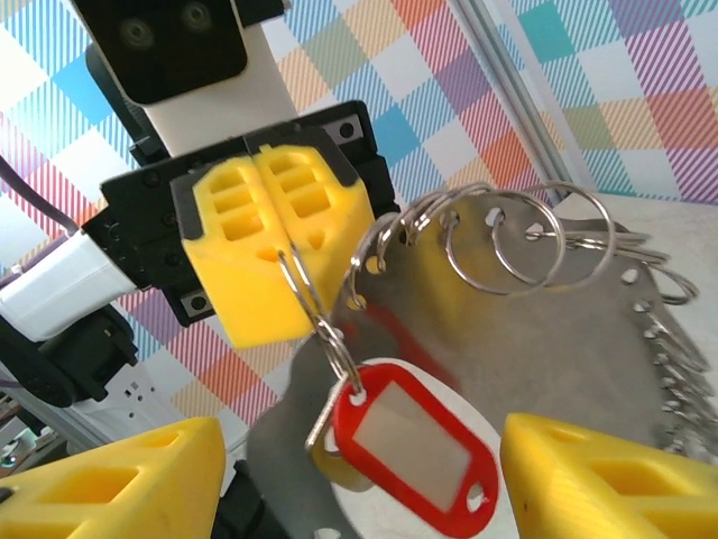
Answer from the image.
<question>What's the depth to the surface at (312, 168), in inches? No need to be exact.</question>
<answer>Around 5 in.</answer>
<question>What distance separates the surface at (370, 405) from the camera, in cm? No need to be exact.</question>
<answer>Around 10 cm.</answer>
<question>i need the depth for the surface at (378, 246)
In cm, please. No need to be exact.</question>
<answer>Around 12 cm.</answer>
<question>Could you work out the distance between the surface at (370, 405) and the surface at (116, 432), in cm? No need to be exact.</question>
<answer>Around 46 cm.</answer>
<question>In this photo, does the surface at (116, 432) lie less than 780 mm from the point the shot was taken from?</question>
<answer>Yes.</answer>
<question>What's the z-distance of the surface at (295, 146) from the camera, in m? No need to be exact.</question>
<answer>Around 0.14 m.</answer>
